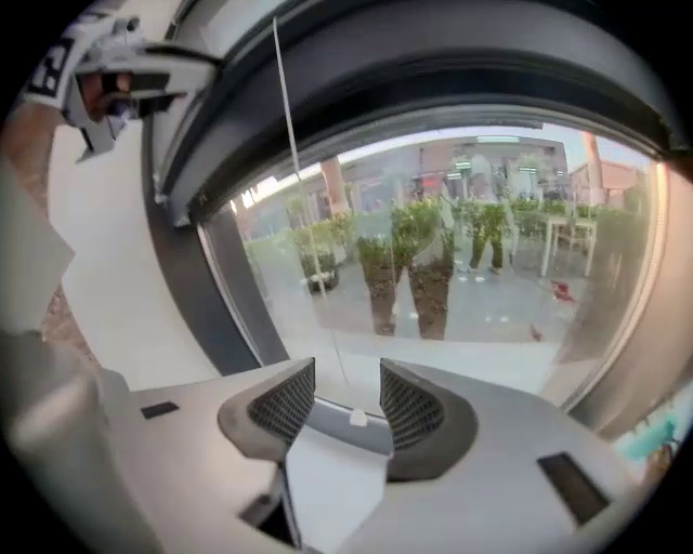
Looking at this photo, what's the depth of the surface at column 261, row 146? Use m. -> Somewhere near 0.123 m.
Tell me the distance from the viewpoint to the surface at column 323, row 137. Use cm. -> Estimated at 13.6 cm.
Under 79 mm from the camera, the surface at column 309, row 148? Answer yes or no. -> no
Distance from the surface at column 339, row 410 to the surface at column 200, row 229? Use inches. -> Around 23.5 in, point to point.
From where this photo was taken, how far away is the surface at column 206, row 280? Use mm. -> Roughly 347 mm.
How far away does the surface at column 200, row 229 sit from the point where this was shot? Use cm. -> Looks like 32.3 cm.
